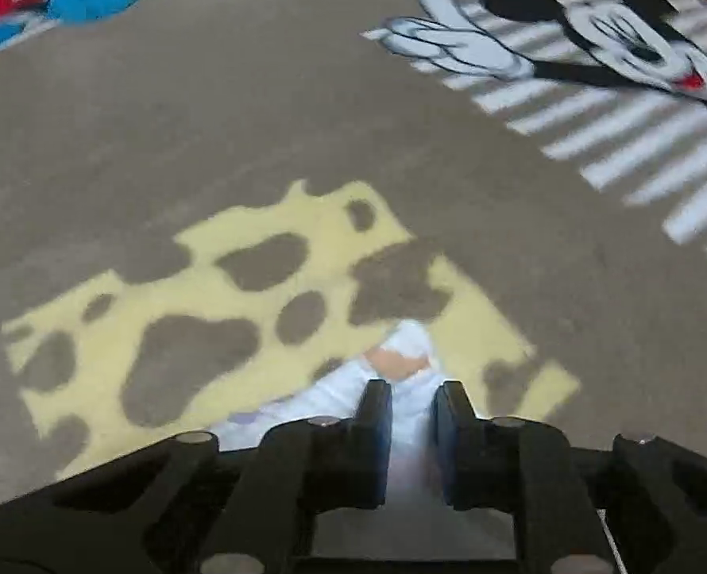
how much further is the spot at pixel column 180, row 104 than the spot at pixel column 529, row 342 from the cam 8.9 centimetres
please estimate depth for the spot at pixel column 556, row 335 17.9 centimetres
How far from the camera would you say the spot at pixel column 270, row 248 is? 20.4 centimetres
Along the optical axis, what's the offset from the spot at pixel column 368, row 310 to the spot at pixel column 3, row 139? 6.6 centimetres
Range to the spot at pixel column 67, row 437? 15.4 centimetres
